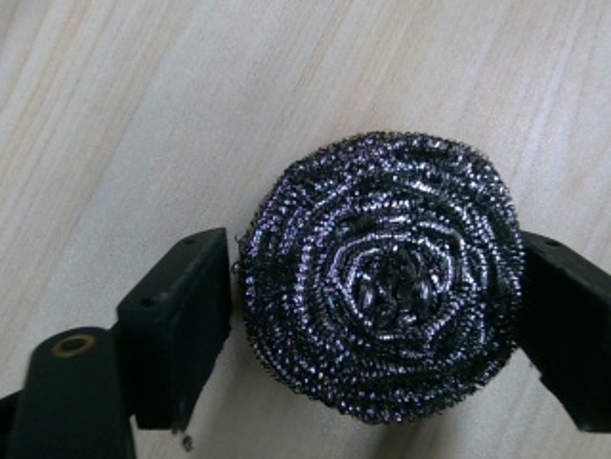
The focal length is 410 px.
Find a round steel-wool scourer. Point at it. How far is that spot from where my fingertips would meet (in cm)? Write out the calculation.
Where the fingertips would meet: at (366, 253), depth ≈ 11.2 cm
Round steel-wool scourer: at (380, 245), depth ≈ 7.6 cm
Ahead = object depth - fingertip depth = 7.6 - 11.2 = -3.6 cm
Right of the fingertips ≈ -0.1 cm
Down from the fingertips ≈ -0.4 cm
Distance = √(ahead² + right² + down²) = √((-3.6)² + (-0.1)² + (-0.4)²) = 3.6 cm
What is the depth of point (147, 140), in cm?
11.3
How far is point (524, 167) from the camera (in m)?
0.116
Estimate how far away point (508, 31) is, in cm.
11.9
